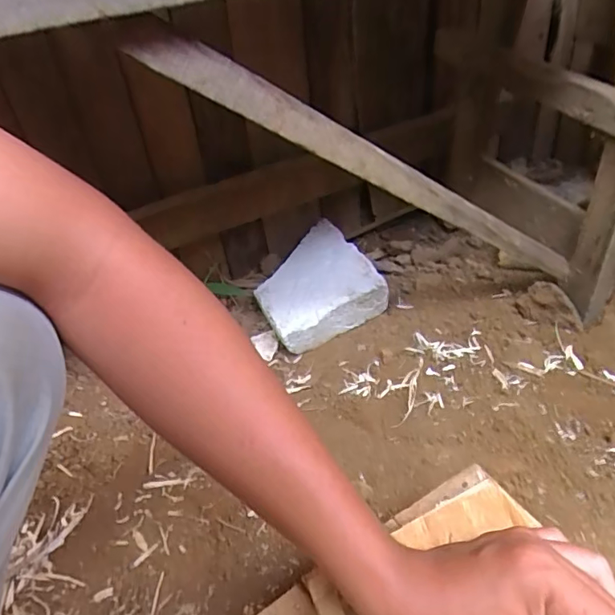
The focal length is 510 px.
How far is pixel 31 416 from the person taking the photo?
0.251 m

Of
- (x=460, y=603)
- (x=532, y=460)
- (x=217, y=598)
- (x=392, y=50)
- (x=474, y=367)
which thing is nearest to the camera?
(x=460, y=603)

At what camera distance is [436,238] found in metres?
1.021

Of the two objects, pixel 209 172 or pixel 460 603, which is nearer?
pixel 460 603

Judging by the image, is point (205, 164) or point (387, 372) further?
point (205, 164)

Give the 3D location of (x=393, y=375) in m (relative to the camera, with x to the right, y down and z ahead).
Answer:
(0.124, 0.099, 0.736)

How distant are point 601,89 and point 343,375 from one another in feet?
1.657

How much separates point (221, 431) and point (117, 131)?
26.58 inches

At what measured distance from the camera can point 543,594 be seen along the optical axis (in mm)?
244

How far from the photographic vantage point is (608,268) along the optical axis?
2.410 feet

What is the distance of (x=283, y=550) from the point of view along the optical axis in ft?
1.795

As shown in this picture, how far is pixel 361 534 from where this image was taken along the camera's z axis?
269 mm

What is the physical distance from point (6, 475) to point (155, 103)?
0.610 metres

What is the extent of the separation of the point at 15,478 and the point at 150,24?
0.988 ft

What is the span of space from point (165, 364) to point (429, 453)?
45.7 cm

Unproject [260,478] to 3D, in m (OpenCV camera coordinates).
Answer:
(-0.025, 0.092, 0.271)

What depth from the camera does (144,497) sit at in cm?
63.7

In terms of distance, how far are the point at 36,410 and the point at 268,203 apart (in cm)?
64.9

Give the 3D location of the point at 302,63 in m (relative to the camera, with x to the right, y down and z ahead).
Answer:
(-0.009, -0.399, 0.827)

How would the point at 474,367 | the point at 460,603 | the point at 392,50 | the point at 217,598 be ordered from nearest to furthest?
1. the point at 460,603
2. the point at 217,598
3. the point at 474,367
4. the point at 392,50

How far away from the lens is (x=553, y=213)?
801 millimetres

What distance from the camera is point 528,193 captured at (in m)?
0.827

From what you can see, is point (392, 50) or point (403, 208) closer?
point (392, 50)
